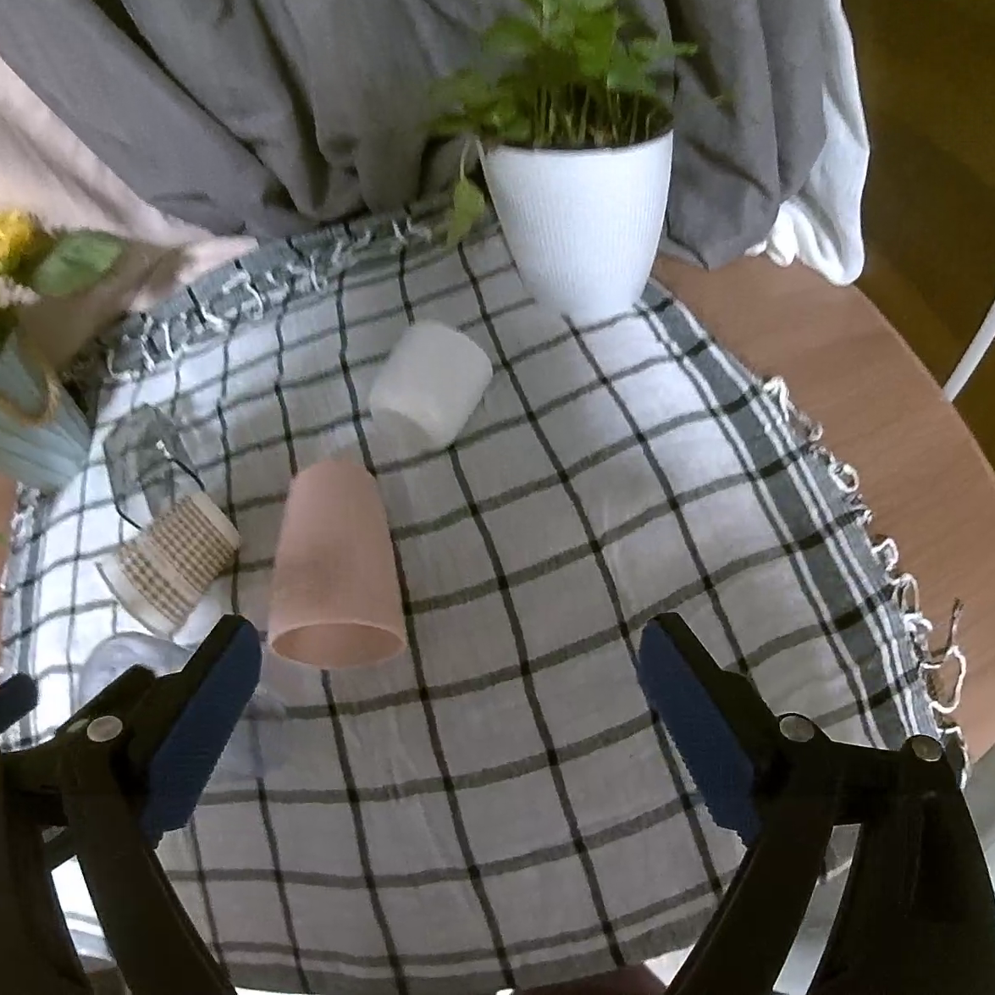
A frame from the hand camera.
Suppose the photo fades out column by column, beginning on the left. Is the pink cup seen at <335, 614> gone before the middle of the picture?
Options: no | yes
yes
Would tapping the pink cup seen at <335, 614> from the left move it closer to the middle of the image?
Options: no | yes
yes
